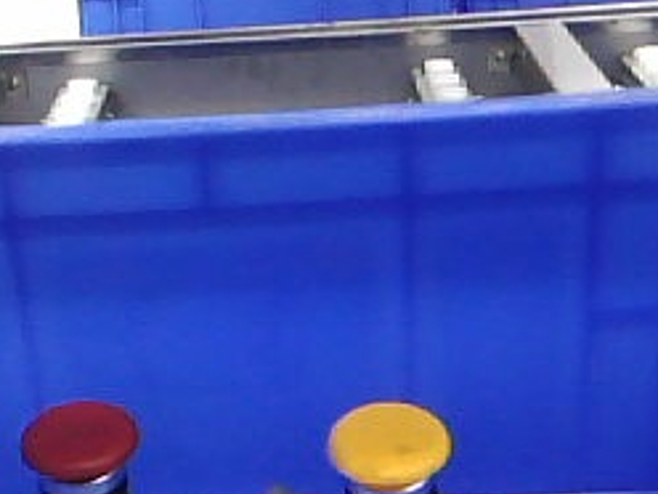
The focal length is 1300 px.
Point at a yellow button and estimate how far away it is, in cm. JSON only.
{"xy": [386, 444], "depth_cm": 39.3}
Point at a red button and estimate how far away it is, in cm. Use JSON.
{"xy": [83, 439], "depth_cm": 41.0}
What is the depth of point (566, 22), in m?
1.00
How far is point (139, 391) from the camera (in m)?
0.47
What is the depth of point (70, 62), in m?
1.01
